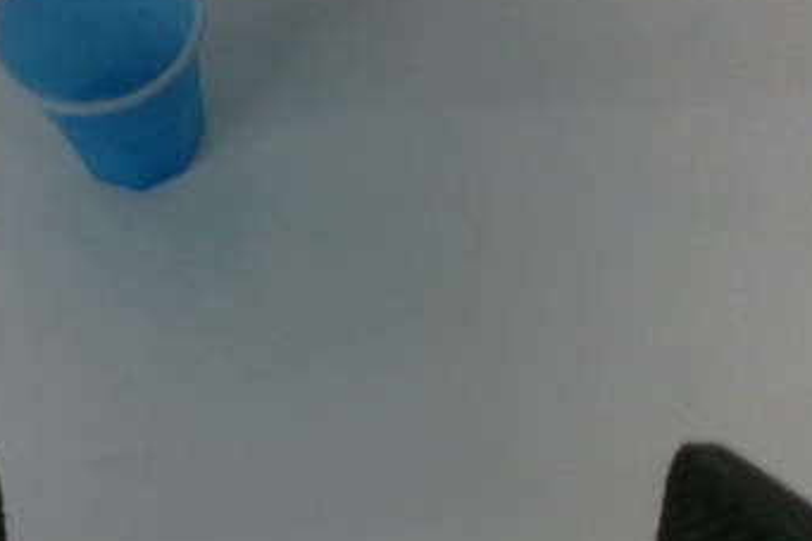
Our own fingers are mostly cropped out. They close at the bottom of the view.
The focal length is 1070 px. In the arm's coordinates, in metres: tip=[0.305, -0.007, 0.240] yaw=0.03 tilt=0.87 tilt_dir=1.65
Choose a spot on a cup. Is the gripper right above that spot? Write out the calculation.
Cup: pixel (108, 58)
Where the gripper would land: below the image
Gap right in the image ≈ -0.076 m
Gap up in the image ≈ 0.216 m
Image right, in the arm's axes = (cos(yaw), sin(yaw)) = (cos(0.03), sin(0.03)) = (1.000, 0.030)
Image up, in the arm's axes = (-sin(yaw), cos(yaw)) = (-0.030, 1.000)
Move = gap right × image right + gap up × image up = -0.076 × (1.000, 0.030) + 0.216 × (-0.030, 1.000) = (-0.082, 0.214) m
New position = tip + move = (0.305, -0.007) + (-0.082, 0.214) = (0.223, 0.207) m
Distance to move = √((-0.082)² + 0.214²) = 0.229 m
Lined up (within 0.02 m)? 0.229 ≥ 0.02, so no
